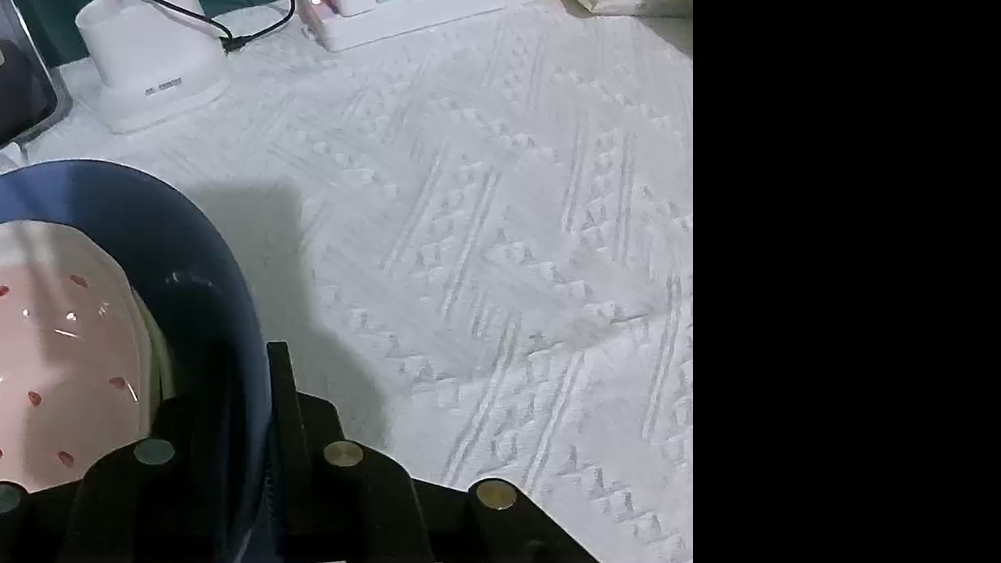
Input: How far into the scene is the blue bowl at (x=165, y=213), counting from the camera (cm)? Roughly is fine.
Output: It's roughly 12 cm from the lens.
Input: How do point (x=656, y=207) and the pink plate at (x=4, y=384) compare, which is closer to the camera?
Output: The pink plate at (x=4, y=384) is closest.
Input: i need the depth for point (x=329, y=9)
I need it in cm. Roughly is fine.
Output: Somewhere near 31 cm.
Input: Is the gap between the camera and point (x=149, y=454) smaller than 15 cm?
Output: Yes.
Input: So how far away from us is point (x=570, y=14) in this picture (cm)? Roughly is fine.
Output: It's 31 cm away.
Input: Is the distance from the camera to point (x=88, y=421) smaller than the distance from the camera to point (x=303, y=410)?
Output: No.
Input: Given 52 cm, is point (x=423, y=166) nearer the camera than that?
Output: Yes.
